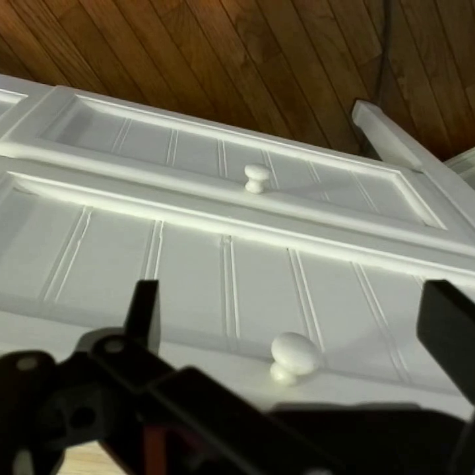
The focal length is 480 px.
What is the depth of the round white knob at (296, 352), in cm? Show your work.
Physical size ≈ 2.7 cm
Endpoints: (270, 370), (312, 342)
Size in the image = sqrt((312 - 270)^2 + (370 - 342)^2) = 50 px
Distance = focal length * physical size / size in the image = 480 * 2.7 / 50 = 25.9 cm
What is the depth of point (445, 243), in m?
0.472
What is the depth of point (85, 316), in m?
0.286
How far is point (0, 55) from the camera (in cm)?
103.3
